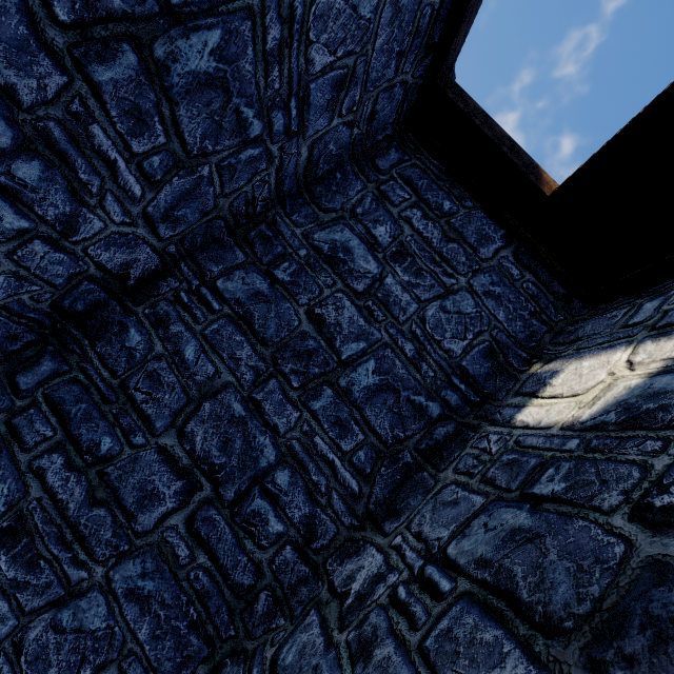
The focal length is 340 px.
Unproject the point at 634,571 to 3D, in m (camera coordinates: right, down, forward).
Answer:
(0.94, 0.74, 1.07)

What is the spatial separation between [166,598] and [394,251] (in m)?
3.56

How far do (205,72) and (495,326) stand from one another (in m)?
3.16

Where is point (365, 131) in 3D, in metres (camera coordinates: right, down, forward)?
(0.31, -2.19, 3.59)

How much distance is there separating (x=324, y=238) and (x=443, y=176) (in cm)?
166

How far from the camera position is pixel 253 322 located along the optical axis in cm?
315

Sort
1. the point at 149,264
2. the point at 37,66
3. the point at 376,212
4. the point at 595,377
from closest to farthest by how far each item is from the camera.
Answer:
the point at 37,66 → the point at 595,377 → the point at 149,264 → the point at 376,212

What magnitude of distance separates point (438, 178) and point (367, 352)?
7.48ft

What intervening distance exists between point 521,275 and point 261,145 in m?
2.91

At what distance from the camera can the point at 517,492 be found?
1814mm

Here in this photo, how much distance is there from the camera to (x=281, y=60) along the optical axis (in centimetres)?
227

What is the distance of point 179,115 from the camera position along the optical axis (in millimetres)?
2113

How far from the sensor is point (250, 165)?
288cm

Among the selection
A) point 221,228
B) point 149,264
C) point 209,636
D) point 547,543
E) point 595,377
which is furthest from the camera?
point 221,228

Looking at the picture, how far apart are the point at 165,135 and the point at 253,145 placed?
74 centimetres

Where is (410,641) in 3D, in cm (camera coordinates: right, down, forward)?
(31, 131, 145)

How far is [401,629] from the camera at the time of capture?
60.9 inches

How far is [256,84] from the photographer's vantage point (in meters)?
2.29

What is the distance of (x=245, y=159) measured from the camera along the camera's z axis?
279 centimetres

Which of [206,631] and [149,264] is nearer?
[206,631]

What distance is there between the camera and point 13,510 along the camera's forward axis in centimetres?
253

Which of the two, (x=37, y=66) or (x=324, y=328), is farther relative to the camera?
(x=324, y=328)

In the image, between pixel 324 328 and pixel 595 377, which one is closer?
pixel 595 377
